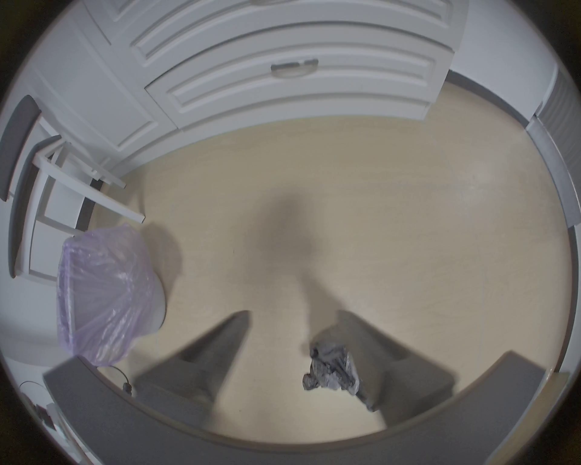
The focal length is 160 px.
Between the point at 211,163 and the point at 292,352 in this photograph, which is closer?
the point at 292,352

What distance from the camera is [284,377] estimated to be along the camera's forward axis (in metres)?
0.228

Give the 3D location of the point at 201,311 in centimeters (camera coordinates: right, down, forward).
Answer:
(-19.5, 17.3, 29.2)

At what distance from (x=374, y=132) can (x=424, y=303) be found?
43.0 centimetres

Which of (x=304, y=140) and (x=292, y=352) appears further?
(x=304, y=140)

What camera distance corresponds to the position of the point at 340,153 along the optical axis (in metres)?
0.350

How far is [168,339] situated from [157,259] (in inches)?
8.59

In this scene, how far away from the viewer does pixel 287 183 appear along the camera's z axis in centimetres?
34.7

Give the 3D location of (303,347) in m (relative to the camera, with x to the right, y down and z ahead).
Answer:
(0.023, 0.204, 0.243)

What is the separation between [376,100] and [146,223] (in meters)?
0.798

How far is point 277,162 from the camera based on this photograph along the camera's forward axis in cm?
37.1

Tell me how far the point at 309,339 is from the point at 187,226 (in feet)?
1.268

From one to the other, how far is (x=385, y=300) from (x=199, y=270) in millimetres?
389

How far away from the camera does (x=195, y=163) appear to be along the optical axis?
0.435m

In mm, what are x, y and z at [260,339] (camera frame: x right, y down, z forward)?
(-56, 201, 258)

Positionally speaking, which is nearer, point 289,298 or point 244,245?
point 289,298

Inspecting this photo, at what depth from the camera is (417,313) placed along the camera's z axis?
222 mm

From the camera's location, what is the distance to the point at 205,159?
0.431 meters

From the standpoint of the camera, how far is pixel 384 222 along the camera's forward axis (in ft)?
0.933

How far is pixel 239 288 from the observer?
295 mm

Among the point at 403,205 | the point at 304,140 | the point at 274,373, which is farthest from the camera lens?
the point at 304,140

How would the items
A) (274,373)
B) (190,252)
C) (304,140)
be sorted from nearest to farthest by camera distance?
(274,373) < (190,252) < (304,140)

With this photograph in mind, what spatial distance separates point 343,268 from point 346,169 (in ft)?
0.718
